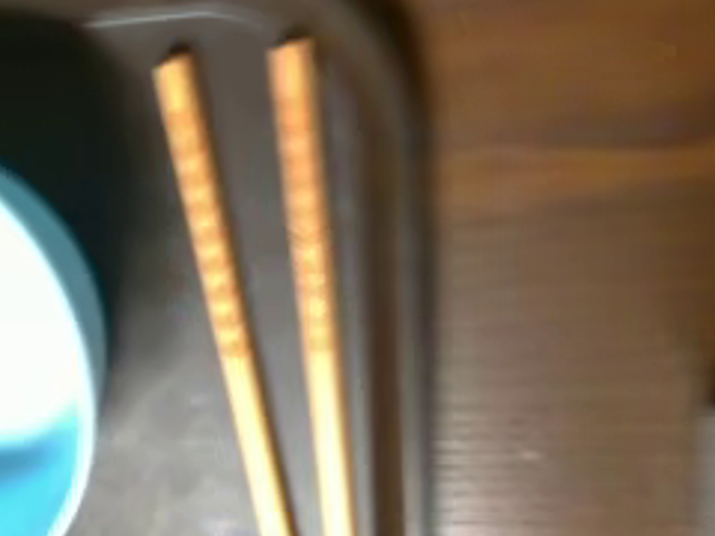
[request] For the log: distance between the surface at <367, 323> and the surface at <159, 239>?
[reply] Around 5.5cm.
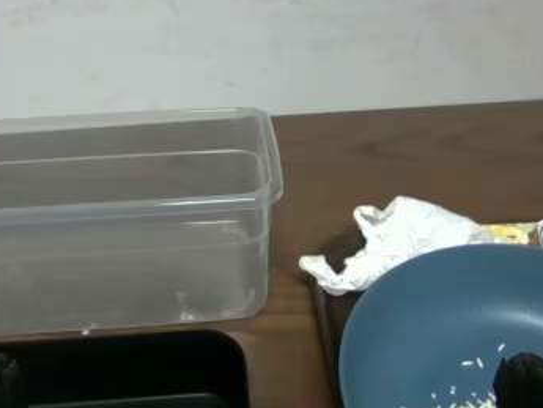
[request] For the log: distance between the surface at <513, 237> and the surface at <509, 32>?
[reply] Around 33.9cm.
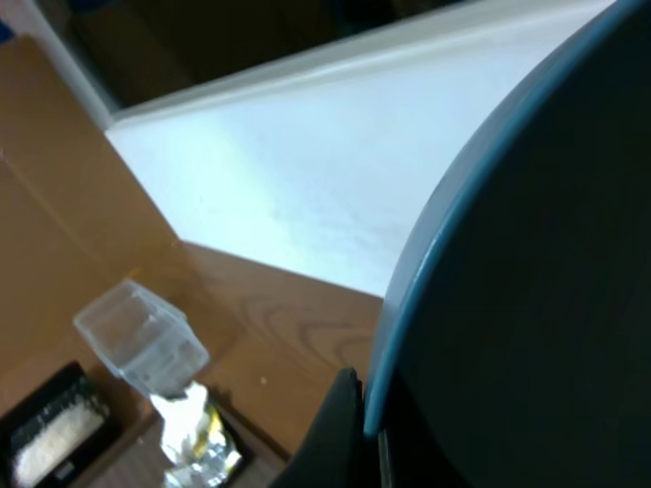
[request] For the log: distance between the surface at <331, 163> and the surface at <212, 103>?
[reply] Around 24.6cm.
